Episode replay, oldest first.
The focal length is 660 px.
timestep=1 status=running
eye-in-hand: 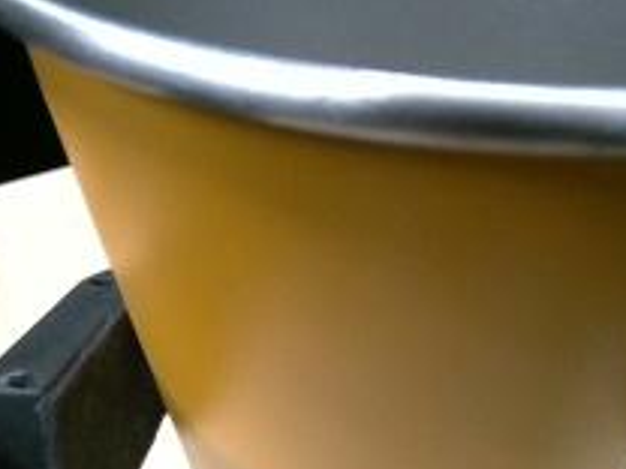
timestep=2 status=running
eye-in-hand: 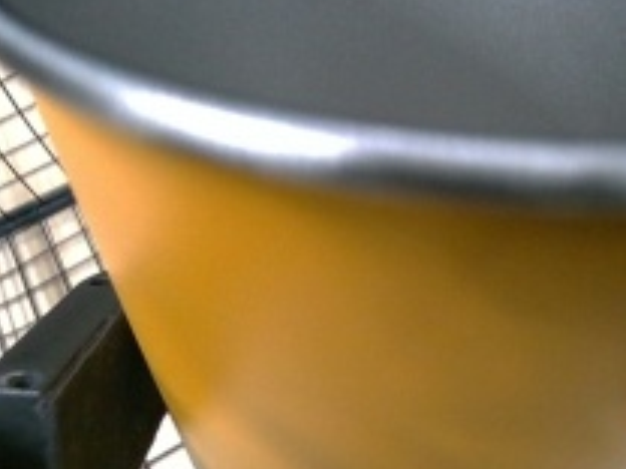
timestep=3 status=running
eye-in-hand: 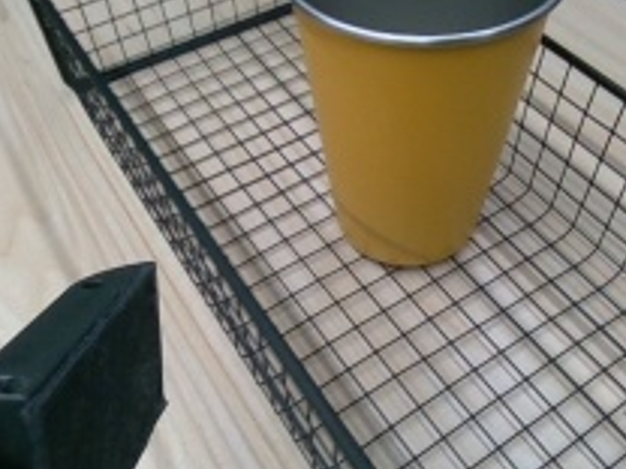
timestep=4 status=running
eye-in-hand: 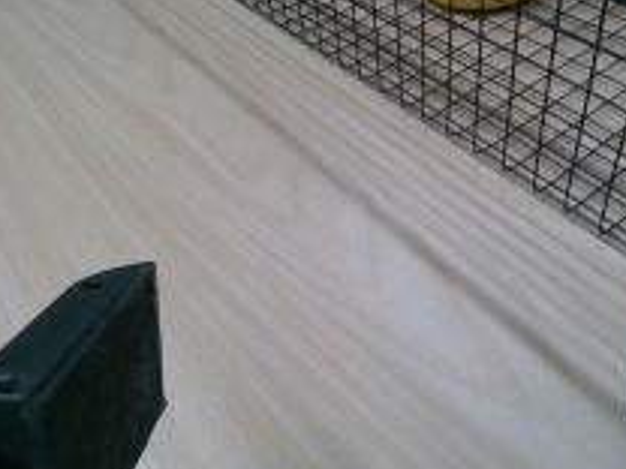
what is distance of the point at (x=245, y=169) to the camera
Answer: 24.5 centimetres
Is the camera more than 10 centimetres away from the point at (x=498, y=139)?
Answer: yes
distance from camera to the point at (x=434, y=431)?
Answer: 16.6 centimetres
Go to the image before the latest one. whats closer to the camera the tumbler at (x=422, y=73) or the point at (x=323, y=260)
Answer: the tumbler at (x=422, y=73)
